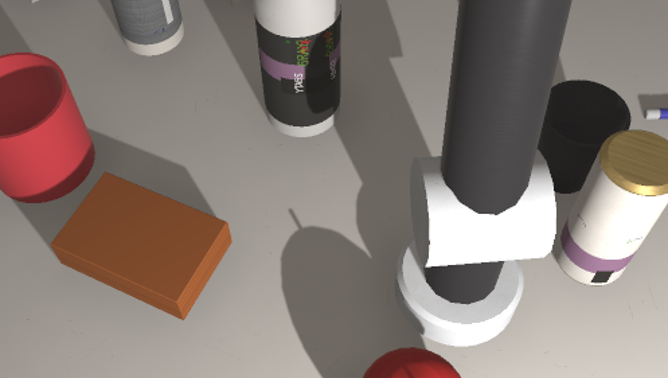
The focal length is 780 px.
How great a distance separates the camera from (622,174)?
0.51 m

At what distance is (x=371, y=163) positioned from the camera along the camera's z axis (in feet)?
2.23

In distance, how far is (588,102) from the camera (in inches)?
25.18

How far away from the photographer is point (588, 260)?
1.916 feet

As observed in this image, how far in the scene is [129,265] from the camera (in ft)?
1.92

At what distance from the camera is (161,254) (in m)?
0.59

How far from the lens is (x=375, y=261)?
0.62 m
